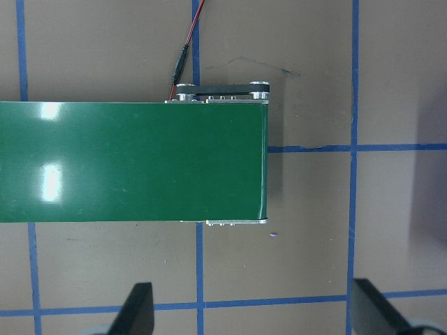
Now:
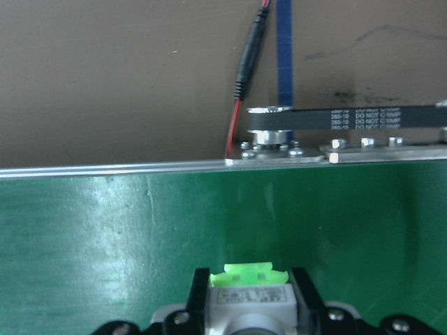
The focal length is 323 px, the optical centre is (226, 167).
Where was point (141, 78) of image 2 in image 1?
[126, 71]
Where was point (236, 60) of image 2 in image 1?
[173, 66]
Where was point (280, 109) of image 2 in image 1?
[190, 84]
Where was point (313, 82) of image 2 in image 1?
[208, 79]
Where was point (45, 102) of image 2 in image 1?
[75, 79]
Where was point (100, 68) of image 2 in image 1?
[106, 64]
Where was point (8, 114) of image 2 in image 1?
[53, 84]
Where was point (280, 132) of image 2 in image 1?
[190, 94]
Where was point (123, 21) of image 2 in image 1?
[120, 44]
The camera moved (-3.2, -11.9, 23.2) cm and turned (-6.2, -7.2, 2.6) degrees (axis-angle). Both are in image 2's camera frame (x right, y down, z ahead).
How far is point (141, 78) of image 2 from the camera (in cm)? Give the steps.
In image 1: (126, 71)
Lens distortion: small
With the camera's turn undone = (126, 71) rotated by (6.2, 7.2, -2.6) degrees = (161, 39)
Shift in y = 39 - 78 = -39 px
Pixels from centre = 39 - 167 = -128 px
Depth = (focal length · move down - pixels from centre · move ahead) / shift = (323 · (-11.9) - (-128) · 23.2) / (-39) = (-3843.7 - (-2969.6)) / (-39) = -874.1 / (-39) = 22.4 cm
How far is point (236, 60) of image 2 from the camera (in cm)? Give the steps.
In image 1: (173, 66)
Lens distortion: small
With the camera's turn undone = (173, 66) rotated by (6.2, 7.2, -2.6) degrees = (207, 30)
Shift in y = 30 - 60 = -30 px
Pixels from centre = 30 - 167 = -137 px
Depth = (focal length · move down - pixels from centre · move ahead) / shift = (323 · (-11.9) - (-137) · 23.2) / (-30) = (-3843.7 - (-3178.4)) / (-30) = -665.3 / (-30) = 22.2 cm
